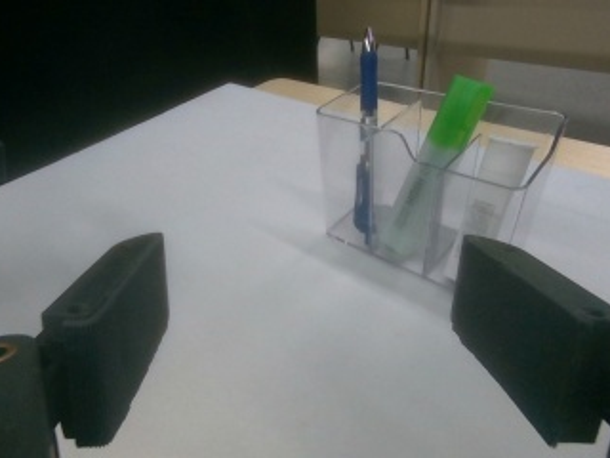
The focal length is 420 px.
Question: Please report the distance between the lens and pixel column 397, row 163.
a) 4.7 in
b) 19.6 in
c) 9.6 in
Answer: c

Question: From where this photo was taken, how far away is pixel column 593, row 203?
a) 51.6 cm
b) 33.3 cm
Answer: b

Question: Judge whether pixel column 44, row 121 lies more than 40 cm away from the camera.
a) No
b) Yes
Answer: b

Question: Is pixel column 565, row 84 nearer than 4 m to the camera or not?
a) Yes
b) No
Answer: a

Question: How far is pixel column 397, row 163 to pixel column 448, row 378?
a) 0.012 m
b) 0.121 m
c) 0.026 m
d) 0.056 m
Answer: b

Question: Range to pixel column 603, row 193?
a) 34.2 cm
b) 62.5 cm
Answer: a

